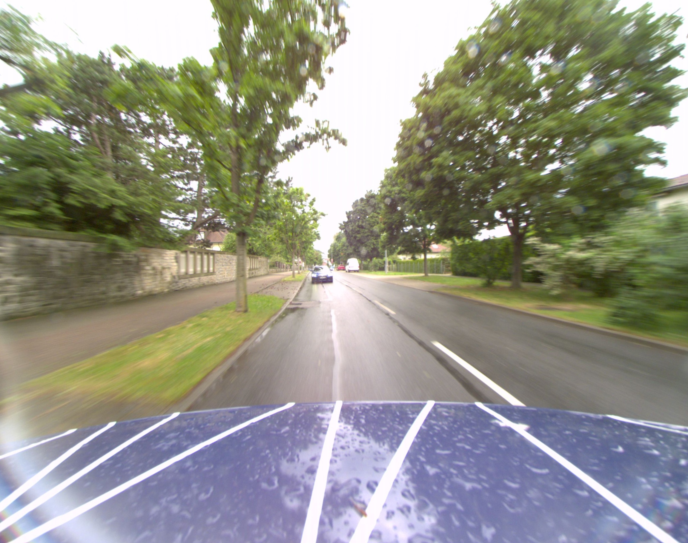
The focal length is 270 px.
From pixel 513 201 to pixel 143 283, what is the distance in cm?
1344

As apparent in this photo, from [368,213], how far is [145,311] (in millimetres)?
40338

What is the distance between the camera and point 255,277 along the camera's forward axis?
29.0 m

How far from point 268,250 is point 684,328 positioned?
40717 mm

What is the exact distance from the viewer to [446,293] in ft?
42.4

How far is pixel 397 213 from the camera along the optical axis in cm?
2497

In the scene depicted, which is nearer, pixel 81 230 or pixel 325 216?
pixel 81 230

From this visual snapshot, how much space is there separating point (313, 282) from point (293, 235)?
863cm

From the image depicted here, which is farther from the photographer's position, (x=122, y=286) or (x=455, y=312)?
(x=122, y=286)

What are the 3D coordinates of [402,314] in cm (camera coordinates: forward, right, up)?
(864, 183, -136)

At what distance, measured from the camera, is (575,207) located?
302 inches

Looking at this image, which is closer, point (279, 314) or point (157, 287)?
point (279, 314)

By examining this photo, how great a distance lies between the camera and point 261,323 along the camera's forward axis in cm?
765

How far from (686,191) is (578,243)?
749 inches

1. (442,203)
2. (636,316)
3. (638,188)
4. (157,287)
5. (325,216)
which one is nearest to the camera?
(636,316)

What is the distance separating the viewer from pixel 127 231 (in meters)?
9.89

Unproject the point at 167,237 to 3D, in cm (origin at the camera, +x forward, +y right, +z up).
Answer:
(1013, -667, 129)

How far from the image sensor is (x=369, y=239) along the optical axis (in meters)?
46.3

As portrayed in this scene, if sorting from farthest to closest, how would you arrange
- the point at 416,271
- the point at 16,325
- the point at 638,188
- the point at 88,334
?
the point at 416,271
the point at 638,188
the point at 16,325
the point at 88,334

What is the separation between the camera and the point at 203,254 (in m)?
15.8

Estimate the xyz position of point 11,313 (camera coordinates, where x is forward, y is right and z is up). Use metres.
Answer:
(5.93, -7.38, -0.92)

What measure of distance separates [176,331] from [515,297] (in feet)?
38.4

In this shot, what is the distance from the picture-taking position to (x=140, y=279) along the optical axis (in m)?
10.1
